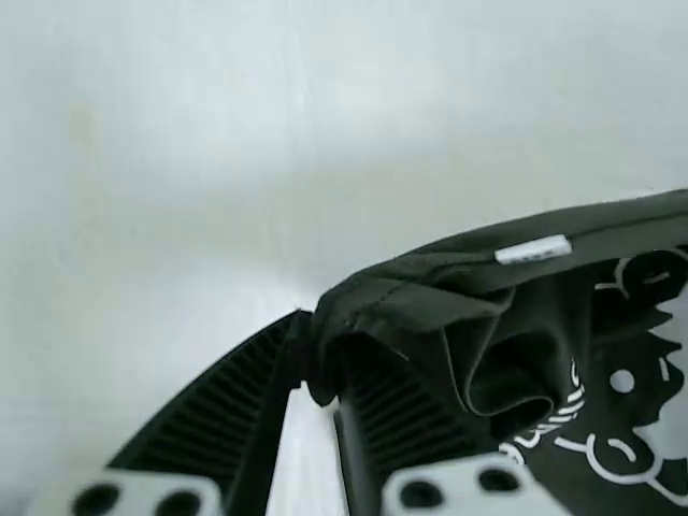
range delta the point at 116,116 minus the point at 433,389:
147mm
the point at 284,187 camera distance:
233mm
the point at 550,41 depth:
220mm
